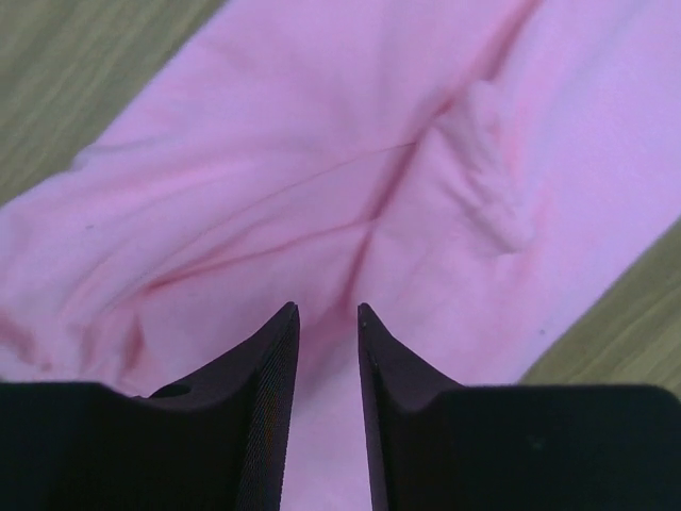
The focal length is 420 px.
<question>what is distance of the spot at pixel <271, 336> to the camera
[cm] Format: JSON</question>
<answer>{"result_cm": 10.8}</answer>
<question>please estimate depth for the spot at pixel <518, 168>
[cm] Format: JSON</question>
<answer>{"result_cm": 18.3}</answer>
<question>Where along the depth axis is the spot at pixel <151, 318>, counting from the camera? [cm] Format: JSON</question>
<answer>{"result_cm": 18.3}</answer>
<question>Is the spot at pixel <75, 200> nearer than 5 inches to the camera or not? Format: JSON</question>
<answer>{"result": false}</answer>
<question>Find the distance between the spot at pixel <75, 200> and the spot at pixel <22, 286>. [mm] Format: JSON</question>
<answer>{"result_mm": 41}</answer>
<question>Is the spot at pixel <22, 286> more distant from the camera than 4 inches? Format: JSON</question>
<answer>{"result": true}</answer>
